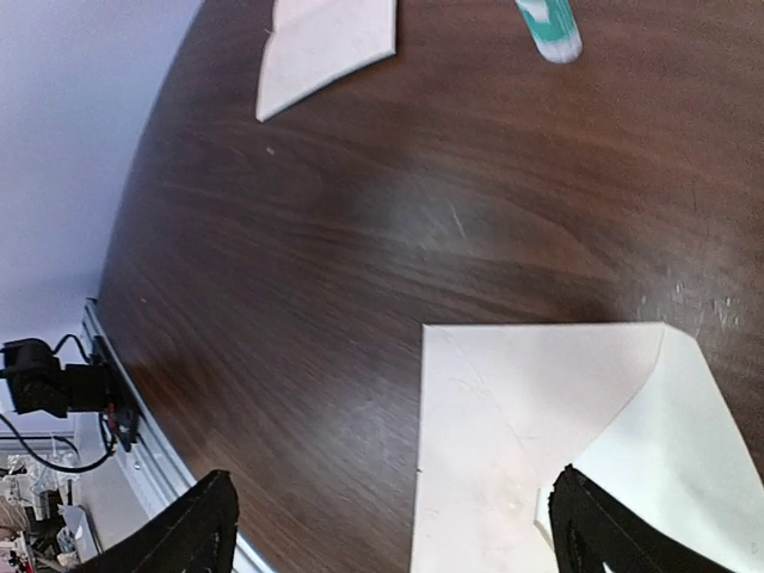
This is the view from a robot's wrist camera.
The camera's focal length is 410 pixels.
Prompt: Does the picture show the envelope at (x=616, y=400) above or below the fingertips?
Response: above

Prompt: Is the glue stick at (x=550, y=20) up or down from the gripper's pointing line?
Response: up

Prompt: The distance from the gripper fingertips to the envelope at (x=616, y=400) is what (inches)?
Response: 4 inches

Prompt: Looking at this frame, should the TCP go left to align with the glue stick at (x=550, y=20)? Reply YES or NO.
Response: NO

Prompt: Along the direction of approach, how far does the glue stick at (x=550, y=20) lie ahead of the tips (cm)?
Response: 12 centimetres

